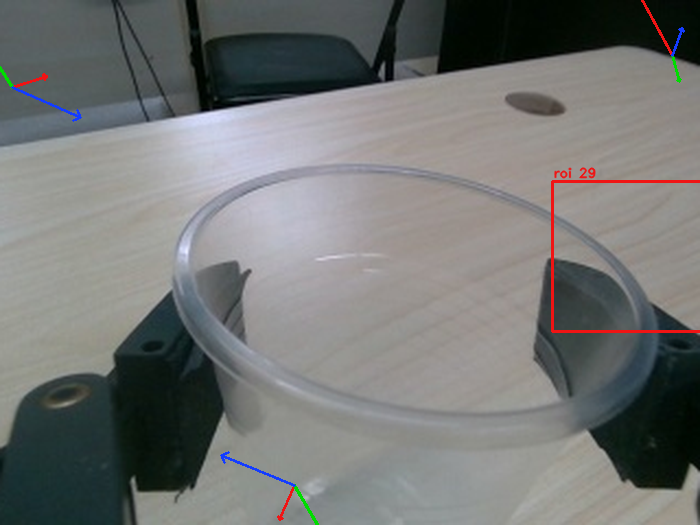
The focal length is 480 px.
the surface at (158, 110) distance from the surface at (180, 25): 9 inches
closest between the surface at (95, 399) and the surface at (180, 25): the surface at (95, 399)
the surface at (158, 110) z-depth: 51 inches
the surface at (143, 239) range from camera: 9 inches
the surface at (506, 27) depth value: 53 inches
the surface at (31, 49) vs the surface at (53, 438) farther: the surface at (31, 49)
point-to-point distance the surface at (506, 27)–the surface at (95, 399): 60 inches
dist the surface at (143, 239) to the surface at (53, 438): 7 inches
